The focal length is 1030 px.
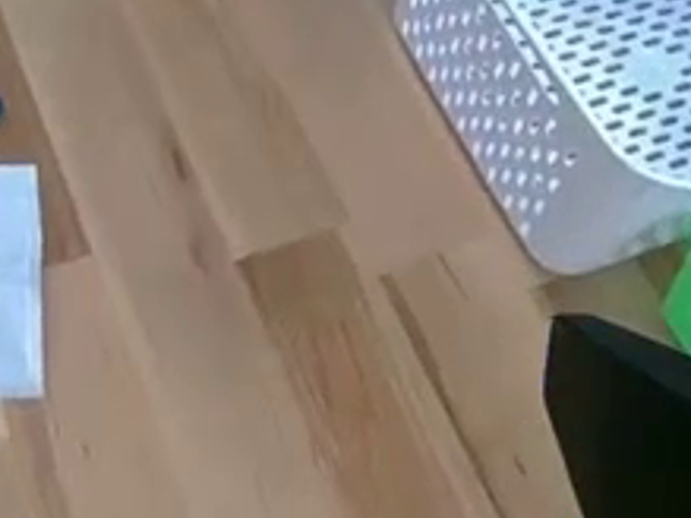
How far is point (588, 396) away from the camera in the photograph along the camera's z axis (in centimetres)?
10.4

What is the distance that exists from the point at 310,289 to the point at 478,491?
8.2 cm

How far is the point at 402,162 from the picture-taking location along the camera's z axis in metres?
0.379

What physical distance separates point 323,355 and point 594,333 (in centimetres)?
24.1

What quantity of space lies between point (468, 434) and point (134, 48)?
0.182m

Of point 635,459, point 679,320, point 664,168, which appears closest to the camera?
point 635,459

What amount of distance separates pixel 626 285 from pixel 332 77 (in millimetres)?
127

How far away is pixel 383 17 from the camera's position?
40.5 centimetres

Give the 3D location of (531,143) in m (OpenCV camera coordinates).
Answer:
(0.057, -0.037, 0.334)

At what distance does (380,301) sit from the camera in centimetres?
35.5

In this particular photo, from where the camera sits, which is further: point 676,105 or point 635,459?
point 676,105

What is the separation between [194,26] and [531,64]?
138mm

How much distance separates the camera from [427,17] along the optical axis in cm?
37.0

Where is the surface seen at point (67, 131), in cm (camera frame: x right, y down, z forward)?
(-10.0, -4.6, 35.7)

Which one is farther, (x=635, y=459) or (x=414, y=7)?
(x=414, y=7)

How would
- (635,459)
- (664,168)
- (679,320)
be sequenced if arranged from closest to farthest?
1. (635,459)
2. (679,320)
3. (664,168)

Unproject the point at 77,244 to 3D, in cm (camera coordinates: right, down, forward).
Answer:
(-9.1, -0.5, 34.0)

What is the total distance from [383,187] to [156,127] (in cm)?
8.4

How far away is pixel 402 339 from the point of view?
350 mm

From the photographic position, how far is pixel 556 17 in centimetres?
41.4

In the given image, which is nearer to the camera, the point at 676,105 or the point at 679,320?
the point at 679,320

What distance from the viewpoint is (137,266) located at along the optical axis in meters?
0.341

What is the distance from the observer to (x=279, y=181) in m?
0.366
